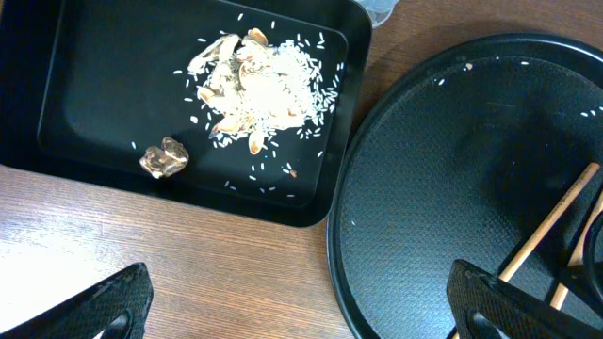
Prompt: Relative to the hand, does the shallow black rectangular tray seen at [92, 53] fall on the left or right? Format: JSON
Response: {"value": "left"}

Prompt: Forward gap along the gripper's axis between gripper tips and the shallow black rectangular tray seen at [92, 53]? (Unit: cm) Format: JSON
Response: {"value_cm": 20.8}

